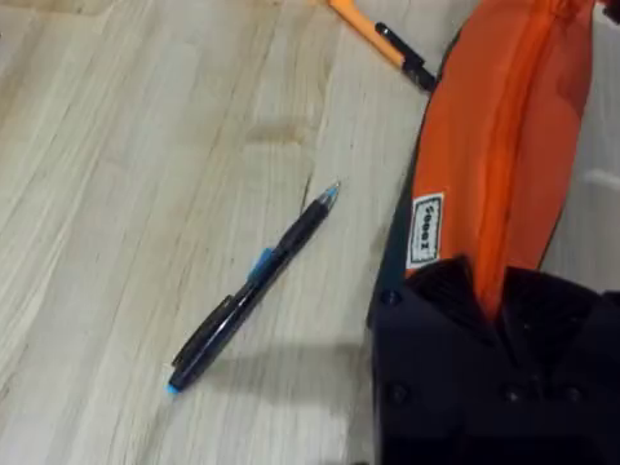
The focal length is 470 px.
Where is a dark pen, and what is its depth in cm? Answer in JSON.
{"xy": [251, 287], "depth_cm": 26.0}
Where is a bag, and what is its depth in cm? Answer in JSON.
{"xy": [505, 142], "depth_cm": 18.7}
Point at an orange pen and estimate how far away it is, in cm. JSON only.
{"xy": [377, 31], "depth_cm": 32.0}
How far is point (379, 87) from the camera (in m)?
0.314
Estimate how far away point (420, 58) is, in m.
0.310
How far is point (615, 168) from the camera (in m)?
0.289
